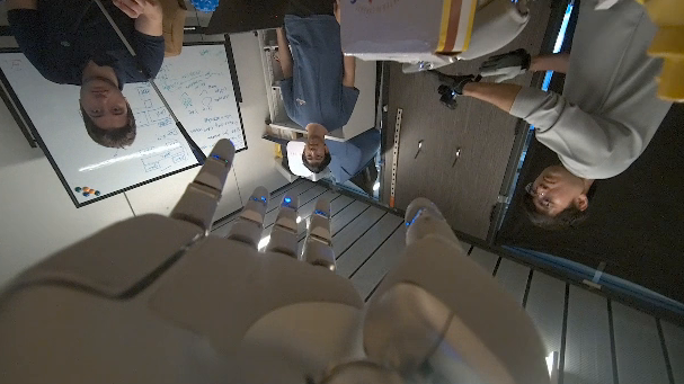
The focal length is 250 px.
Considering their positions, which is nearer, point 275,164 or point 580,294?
point 580,294

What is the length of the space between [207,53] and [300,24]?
0.79 metres

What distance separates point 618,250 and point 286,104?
2.26 metres

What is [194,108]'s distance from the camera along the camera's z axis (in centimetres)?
172.3

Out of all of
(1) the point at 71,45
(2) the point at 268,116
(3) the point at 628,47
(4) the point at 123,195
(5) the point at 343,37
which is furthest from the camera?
(2) the point at 268,116

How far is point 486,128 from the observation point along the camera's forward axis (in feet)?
5.34

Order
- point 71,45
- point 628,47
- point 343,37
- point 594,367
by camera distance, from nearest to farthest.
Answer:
point 343,37, point 628,47, point 71,45, point 594,367

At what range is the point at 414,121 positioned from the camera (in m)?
1.85

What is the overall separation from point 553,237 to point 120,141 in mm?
2597

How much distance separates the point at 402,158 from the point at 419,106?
15.51 inches

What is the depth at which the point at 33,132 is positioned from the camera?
1216 millimetres

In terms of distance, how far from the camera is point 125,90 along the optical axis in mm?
1442

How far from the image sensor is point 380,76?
181.1cm

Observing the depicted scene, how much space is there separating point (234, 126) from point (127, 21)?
3.143 feet

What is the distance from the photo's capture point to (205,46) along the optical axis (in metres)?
1.68

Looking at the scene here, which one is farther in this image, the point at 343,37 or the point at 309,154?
the point at 309,154

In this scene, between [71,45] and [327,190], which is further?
[327,190]

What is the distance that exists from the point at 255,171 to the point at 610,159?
244.2 centimetres

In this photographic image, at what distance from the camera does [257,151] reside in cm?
248.7

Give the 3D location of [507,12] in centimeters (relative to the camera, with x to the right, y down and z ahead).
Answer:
(15.9, -16.0, 25.2)

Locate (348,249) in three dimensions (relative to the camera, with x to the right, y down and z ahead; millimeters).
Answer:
(52, 452, 2113)

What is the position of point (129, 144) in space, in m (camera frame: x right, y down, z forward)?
(-1.009, -0.206, 1.138)

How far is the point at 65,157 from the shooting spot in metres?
1.32
